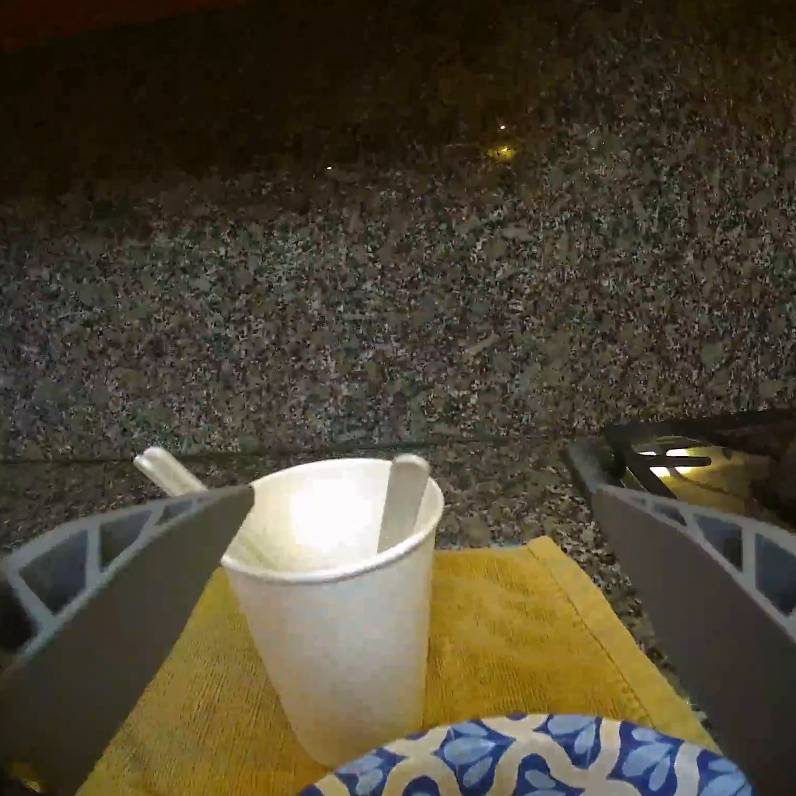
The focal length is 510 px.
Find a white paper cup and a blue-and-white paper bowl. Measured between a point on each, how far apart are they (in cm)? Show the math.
White paper cup: pixel (338, 617), depth: about 16.0 cm
Blue-and-white paper bowl: pixel (540, 769), depth: about 14.8 cm
Offset in the image plane: about 8.3 cm
Depth offset = 16.0 - 14.8 = 1.2 cm
Straight-line distance = sqrt(offset in the image plane^2 + depth offset^2) = sqrt(8.3^2 + 1.2^2) = 8.4 cm
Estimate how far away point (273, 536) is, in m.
0.207
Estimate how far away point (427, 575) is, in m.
0.179
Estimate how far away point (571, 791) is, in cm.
14.4
